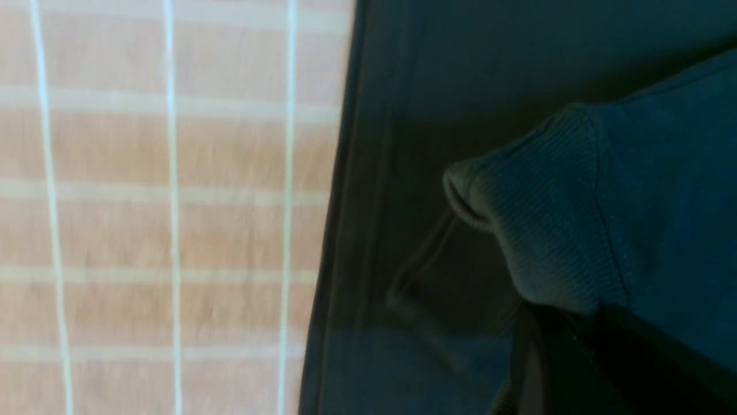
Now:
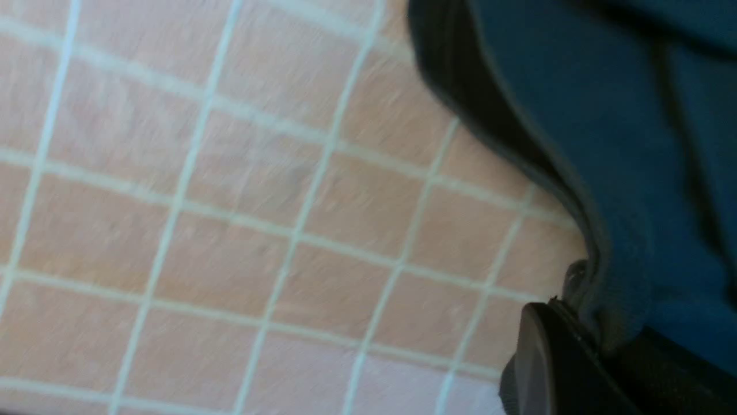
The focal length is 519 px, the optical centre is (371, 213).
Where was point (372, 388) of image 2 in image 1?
out of view
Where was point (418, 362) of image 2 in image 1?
out of view
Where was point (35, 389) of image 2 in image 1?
out of view
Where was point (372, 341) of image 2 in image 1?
out of view
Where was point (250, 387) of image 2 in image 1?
out of view
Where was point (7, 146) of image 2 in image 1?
out of view
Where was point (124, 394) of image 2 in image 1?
out of view
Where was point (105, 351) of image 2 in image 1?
out of view
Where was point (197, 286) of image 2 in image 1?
out of view
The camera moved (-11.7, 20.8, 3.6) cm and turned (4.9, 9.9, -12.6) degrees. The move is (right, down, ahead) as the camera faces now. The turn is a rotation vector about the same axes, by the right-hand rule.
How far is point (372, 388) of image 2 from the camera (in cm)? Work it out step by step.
In image 1: out of view, so can't triangulate
Estimated depth ≈ 24.7 cm
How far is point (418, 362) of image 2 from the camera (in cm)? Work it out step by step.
In image 1: out of view, so can't triangulate
Estimated depth ≈ 25.1 cm
